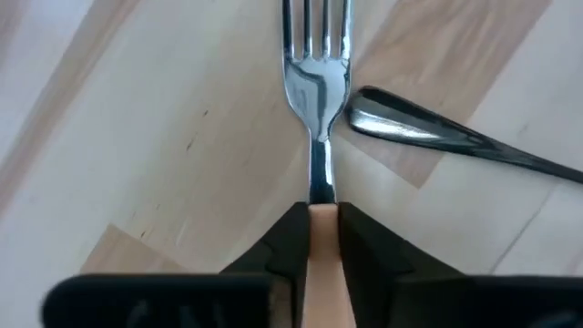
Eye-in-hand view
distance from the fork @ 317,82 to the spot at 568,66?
Approx. 0.077 meters.
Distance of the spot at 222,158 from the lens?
Approx. 0.090 meters.
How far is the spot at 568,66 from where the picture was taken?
Approx. 0.090 meters.
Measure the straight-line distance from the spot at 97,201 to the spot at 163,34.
Approx. 0.054 meters.
